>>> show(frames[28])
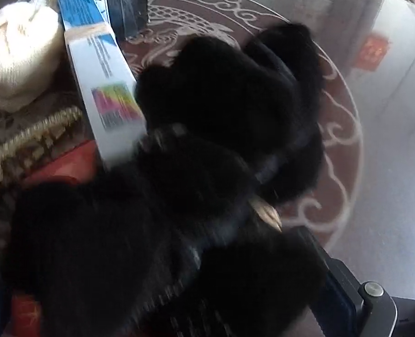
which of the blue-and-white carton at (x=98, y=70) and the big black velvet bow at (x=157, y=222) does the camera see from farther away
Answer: the blue-and-white carton
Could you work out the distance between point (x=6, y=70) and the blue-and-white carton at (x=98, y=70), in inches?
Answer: 2 in
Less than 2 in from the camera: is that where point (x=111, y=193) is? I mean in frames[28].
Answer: no
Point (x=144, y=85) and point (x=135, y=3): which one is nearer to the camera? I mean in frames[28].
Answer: point (x=144, y=85)
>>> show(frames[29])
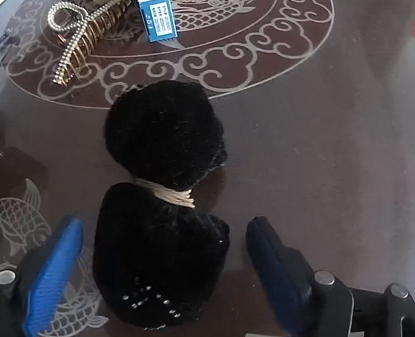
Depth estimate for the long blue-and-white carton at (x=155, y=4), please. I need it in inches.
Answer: 7 in
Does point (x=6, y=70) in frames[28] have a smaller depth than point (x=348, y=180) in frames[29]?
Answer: yes
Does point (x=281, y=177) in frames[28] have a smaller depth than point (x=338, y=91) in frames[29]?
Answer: yes
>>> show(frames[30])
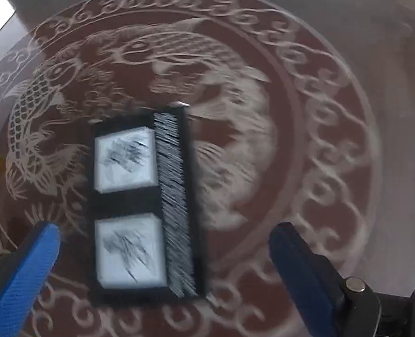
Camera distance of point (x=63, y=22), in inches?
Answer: 9 in
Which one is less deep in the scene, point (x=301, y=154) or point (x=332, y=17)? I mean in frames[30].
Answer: point (x=301, y=154)
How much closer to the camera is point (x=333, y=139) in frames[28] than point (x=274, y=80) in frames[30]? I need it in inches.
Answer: 1 in
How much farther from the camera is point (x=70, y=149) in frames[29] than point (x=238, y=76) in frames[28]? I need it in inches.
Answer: 4 in
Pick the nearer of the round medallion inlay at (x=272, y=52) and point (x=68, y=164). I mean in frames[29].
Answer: point (x=68, y=164)
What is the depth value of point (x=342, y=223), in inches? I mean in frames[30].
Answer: 6 in
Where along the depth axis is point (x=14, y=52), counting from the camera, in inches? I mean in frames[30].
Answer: 9 in
